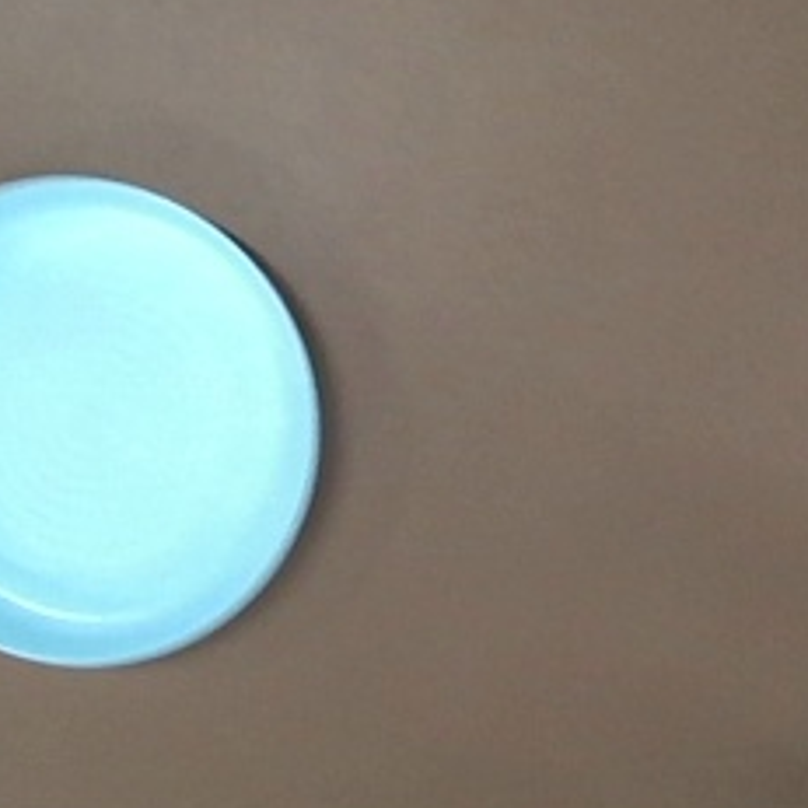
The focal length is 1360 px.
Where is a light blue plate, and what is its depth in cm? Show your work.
Position in the image: (78, 424)
Opposite edges: (78, 180), (78, 666)
Apparent span = 666 − 180 = 486 px
Actual span ≈ 18.6 cm
Distance from the camera = focal length × actual span ÷ apparent span = 1360 × 18.6 ÷ 486 = 52.0 cm
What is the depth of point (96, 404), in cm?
52.4
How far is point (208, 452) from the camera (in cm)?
52.4
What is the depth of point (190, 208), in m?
0.52
